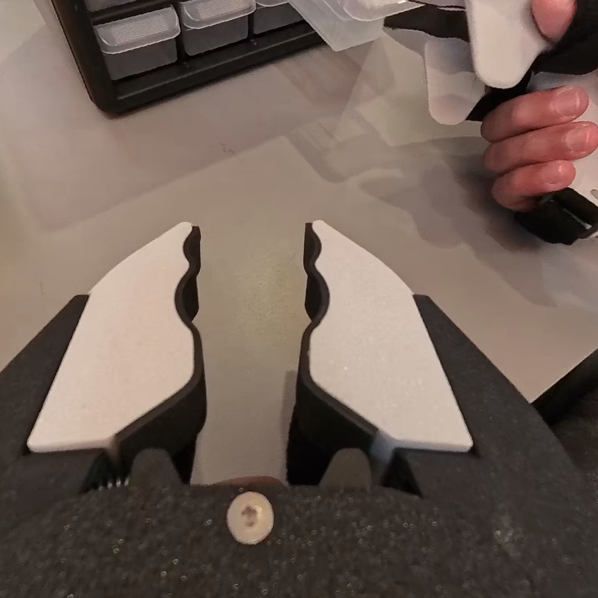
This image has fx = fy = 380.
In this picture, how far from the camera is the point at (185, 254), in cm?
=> I'd estimate 10.5 centimetres.
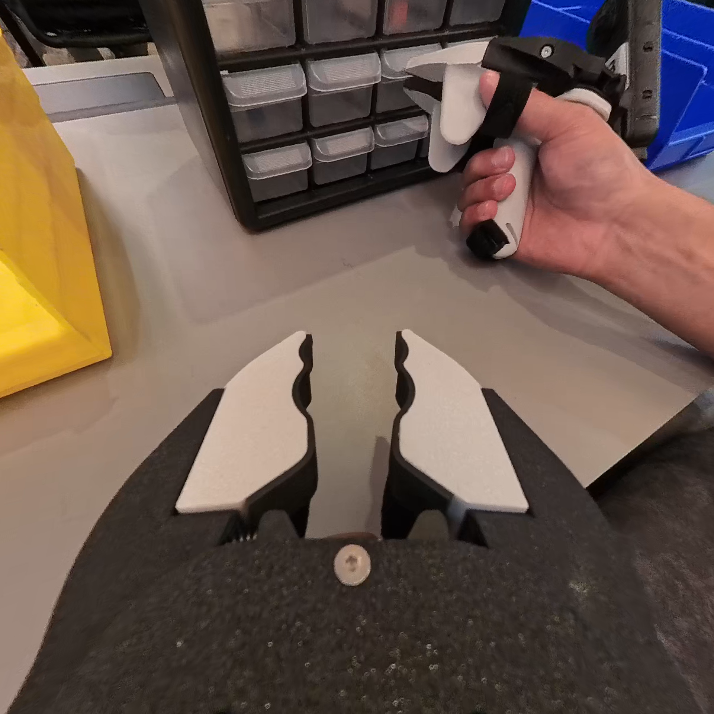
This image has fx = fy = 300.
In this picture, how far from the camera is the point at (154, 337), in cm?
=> I'd estimate 21.0 centimetres.
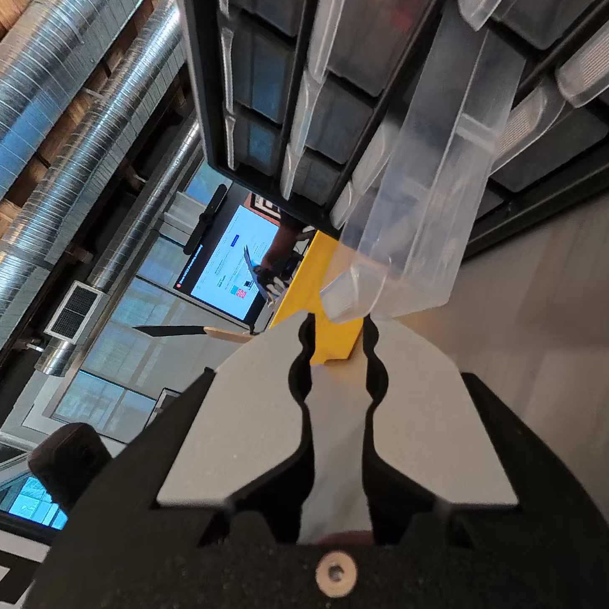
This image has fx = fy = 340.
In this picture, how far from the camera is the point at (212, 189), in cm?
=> I'd estimate 515.6 centimetres.
